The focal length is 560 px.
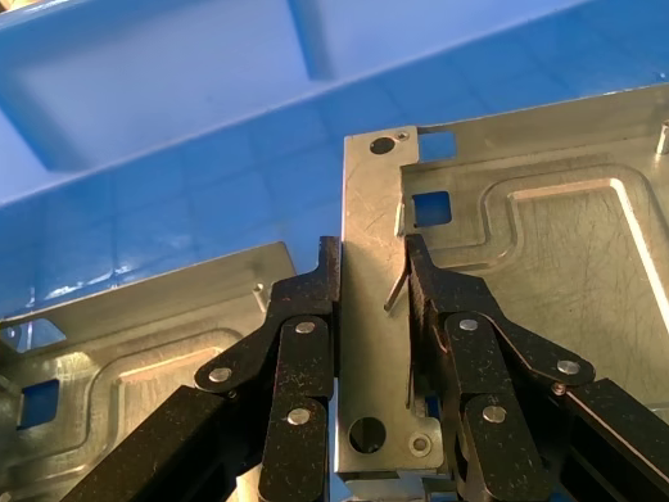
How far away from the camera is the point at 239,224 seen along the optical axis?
251 mm

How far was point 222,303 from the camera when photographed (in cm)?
21.0

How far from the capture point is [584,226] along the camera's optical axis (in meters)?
0.19

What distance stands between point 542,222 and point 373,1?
5.65 inches

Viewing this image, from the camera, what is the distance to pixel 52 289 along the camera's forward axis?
25.1cm

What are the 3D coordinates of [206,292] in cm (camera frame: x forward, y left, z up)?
(20.7, 4.7, -1.5)

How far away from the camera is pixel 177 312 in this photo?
0.691 feet

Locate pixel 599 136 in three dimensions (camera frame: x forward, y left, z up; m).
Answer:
(0.204, -0.097, 0.042)

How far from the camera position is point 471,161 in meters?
0.21

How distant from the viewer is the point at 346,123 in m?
0.28

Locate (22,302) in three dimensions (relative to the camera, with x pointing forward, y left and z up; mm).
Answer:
(250, 140, -23)

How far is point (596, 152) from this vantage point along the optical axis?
0.673 ft

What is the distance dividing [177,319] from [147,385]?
0.087ft

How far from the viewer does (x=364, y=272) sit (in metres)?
0.16
